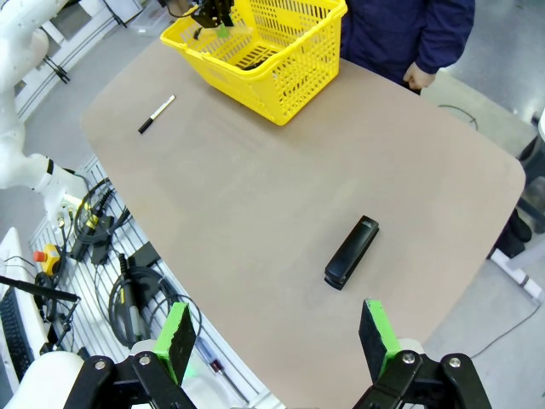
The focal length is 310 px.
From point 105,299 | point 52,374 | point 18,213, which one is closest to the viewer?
point 52,374

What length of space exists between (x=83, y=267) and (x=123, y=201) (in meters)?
0.230

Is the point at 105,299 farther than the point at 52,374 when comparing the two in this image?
Yes

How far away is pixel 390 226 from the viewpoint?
475 mm

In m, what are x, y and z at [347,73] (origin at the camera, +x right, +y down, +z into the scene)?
(0.174, -0.305, 0.613)

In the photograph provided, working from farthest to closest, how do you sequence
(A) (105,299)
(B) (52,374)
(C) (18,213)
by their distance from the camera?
(C) (18,213)
(A) (105,299)
(B) (52,374)

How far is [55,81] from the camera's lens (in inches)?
120.25

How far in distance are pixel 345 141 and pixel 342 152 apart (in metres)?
0.027

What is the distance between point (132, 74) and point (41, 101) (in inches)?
138.16

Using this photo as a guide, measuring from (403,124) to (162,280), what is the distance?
1.880 ft

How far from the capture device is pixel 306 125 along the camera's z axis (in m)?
0.613

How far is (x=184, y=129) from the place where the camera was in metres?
0.774

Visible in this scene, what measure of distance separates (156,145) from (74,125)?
230.9 centimetres

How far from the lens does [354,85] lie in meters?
0.595

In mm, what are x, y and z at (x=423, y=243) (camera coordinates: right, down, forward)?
(245, 45, 442)

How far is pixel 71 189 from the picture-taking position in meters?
0.824

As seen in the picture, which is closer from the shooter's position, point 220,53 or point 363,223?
point 363,223

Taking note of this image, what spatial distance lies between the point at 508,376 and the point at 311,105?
117.2 centimetres

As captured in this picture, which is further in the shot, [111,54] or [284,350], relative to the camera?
[111,54]

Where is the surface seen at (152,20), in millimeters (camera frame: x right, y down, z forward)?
(-1183, -1998, 2611)

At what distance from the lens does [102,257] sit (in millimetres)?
712

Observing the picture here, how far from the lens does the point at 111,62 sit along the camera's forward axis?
104.98 inches

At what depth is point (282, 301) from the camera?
1.678 ft
